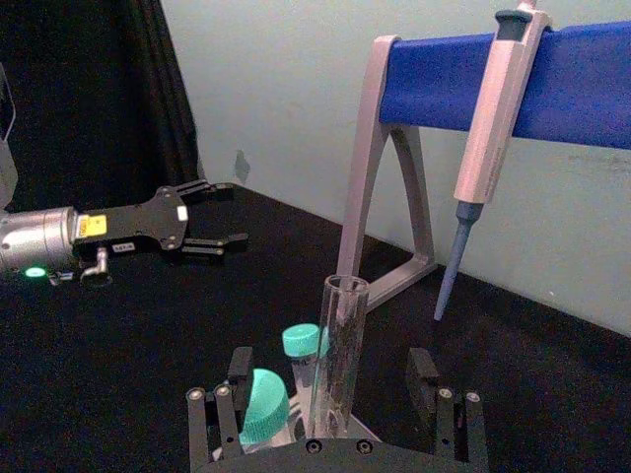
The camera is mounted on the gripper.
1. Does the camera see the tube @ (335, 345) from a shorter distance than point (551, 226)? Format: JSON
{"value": true}
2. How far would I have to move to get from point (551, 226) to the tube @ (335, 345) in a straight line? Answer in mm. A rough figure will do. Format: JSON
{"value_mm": 329}
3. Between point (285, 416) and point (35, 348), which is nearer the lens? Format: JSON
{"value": "point (285, 416)"}
